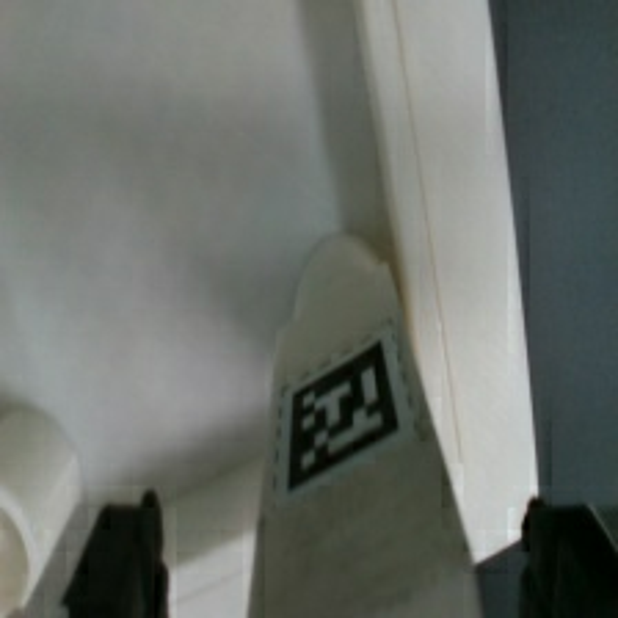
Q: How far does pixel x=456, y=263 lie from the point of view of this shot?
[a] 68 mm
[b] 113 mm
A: [b]
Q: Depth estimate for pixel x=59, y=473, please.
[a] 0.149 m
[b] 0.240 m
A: [a]
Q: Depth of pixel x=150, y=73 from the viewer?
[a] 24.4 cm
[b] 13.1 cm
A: [b]
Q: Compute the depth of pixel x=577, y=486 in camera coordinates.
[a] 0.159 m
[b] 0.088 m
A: [a]
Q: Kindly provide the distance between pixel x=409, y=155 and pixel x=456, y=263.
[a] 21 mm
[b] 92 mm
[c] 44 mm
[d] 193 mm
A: [a]
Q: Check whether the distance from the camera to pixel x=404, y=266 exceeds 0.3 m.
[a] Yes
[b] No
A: [b]
